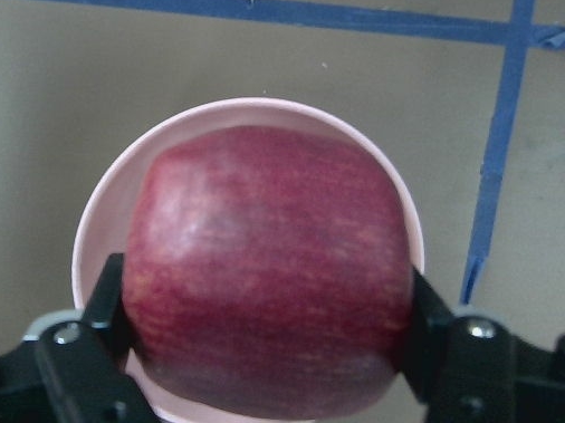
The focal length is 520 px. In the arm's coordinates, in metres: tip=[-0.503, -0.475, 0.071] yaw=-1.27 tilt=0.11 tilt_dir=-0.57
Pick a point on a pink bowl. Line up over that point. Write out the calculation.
Pink bowl: at (104, 224)
Going straight down, the gripper lands at: (254, 279)
Offset right in the picture ~ -0.048 m
Offset up in the picture ~ 0.013 m
Picture right, in the arm's axes = (cos(yaw), sin(yaw)) = (cos(-1.27), sin(-1.27)) = (0.296, -0.955)
Picture up, in the arm's axes = (-sin(yaw), cos(yaw)) = (0.955, 0.296)
Move = offset right * picture right + offset up * picture up = -0.048 * (0.296, -0.955) + 0.013 * (0.955, 0.296) = (-0.002, 0.050) m
Goal = tip + move = (-0.503, -0.475) + (-0.002, 0.050) = (-0.505, -0.425) m
Length of the move = sqrt((-0.002)**2 + 0.050**2) = 0.050 m
Lined up before the move (within 0.02 m)? 0.050 >= 0.02, so no
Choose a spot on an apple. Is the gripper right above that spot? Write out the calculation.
Apple: at (268, 280)
Going straight down, the gripper lands at: (254, 279)
Offset right in the picture ~ -0.003 m
Offset up in the picture ~ 0.015 m
Picture right, in the arm's axes = (cos(yaw), sin(yaw)) = (cos(-1.27), sin(-1.27)) = (0.296, -0.955)
Picture up, in the arm's axes = (-sin(yaw), cos(yaw)) = (0.955, 0.296)
Move = offset right * picture right + offset up * picture up = -0.003 * (0.296, -0.955) + 0.015 * (0.955, 0.296) = (0.013, 0.007) m
Goal = tip + move = (-0.503, -0.475) + (0.013, 0.007) = (-0.490, -0.468) m
Length of the move = sqrt(0.013**2 + 0.007**2) = 0.015 m
Lined up (within 0.02 m)? 0.015 < 0.02, so yes
